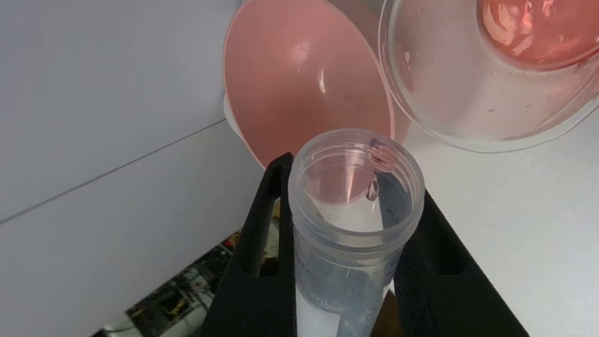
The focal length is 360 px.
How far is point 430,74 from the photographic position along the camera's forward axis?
251 mm

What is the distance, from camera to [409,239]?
8.8 centimetres

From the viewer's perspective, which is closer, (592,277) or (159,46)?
(592,277)

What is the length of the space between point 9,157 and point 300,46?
0.238 meters

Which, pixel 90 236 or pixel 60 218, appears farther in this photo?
pixel 90 236

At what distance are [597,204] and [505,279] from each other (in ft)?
0.319

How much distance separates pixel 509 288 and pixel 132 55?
1.176ft

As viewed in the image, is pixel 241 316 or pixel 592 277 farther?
pixel 592 277

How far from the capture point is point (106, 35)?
26.6 cm

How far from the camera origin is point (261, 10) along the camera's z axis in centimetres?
23.8

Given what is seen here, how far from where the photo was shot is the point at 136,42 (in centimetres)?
28.8

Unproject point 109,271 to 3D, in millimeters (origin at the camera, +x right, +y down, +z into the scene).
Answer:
(-275, 150, 523)

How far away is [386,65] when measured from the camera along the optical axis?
0.151 metres

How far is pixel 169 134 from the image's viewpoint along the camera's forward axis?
15.98 inches

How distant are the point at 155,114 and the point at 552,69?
33.1 cm

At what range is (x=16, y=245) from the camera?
351 millimetres

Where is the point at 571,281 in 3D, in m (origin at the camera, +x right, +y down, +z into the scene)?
(0.193, 0.080, 0.246)

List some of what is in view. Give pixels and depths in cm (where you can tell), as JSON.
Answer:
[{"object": "beaker", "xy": [457, 101]}, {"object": "pink bowl", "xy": [300, 74], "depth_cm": 29.6}, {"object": "red pigment test tube", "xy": [354, 241]}]
